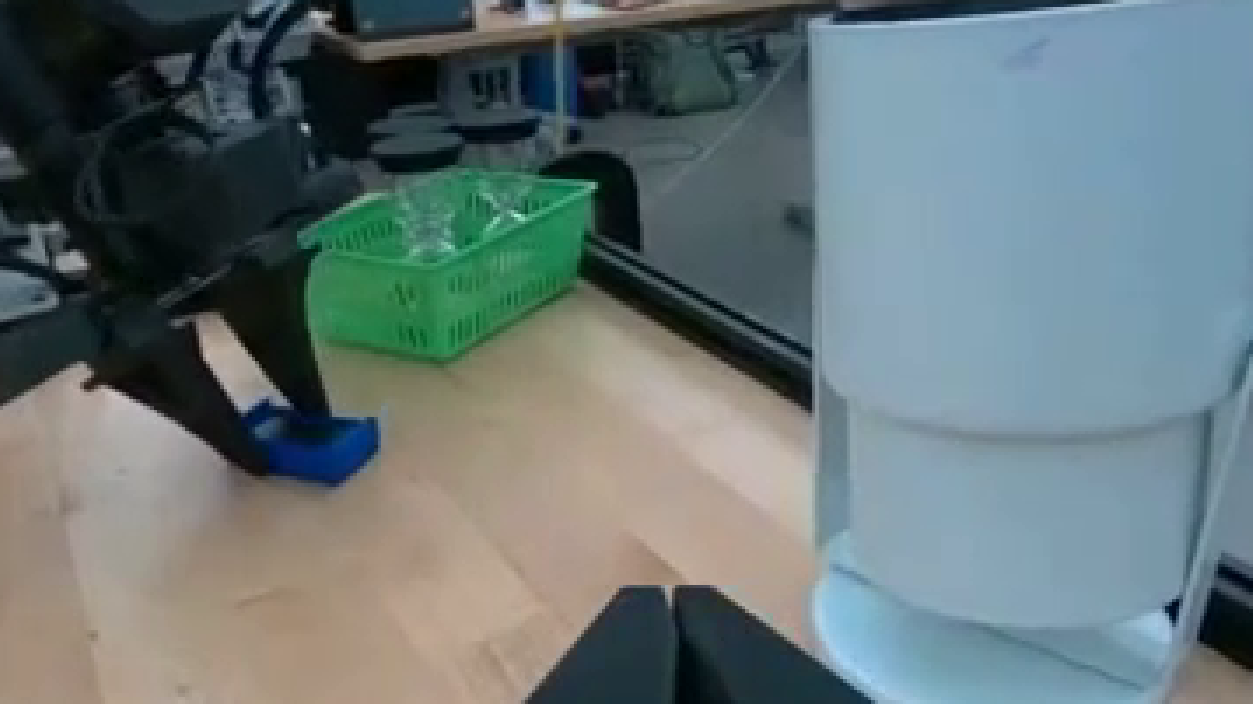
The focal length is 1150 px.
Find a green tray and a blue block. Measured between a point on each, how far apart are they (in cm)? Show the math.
Green tray: at (397, 306), depth ~ 56.7 cm
Blue block: at (320, 450), depth ~ 47.0 cm
Difference in the image plane ~ 7.3 cm
Depth difference = 56.7 - 47.0 = 9.7 cm
Total distance = sqrt(difference in the image plane**2 + depth difference**2) = sqrt(7.3**2 + 9.7**2) = 12.1 cm
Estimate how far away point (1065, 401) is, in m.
0.254
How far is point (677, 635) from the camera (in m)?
0.092
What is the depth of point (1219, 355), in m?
0.255
